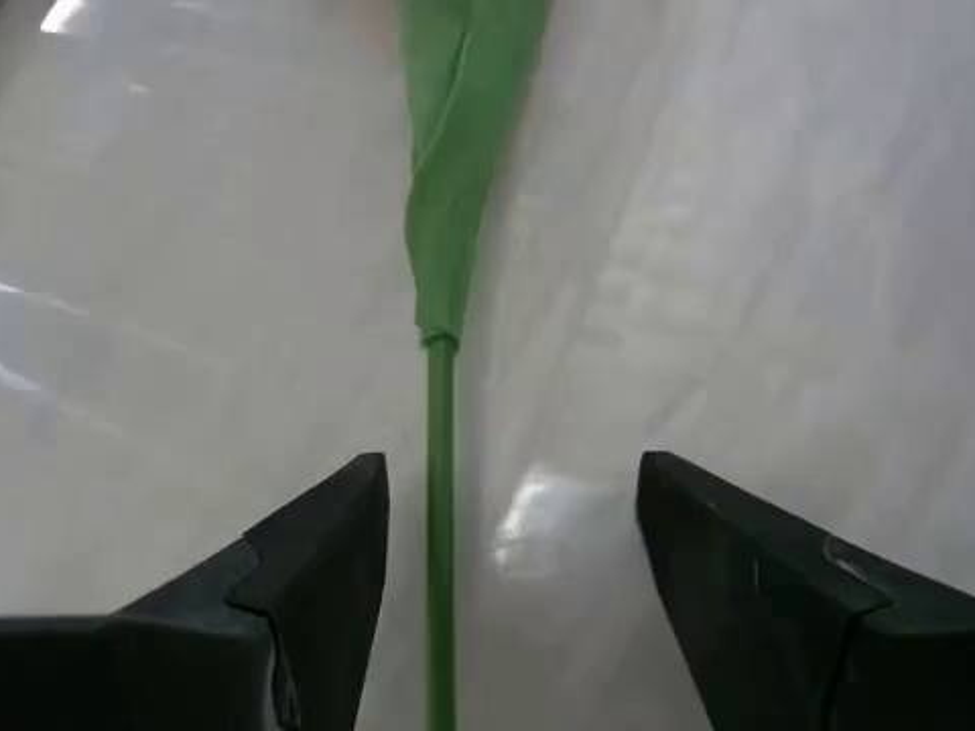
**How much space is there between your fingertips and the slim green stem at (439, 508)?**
approx. 1.5 cm

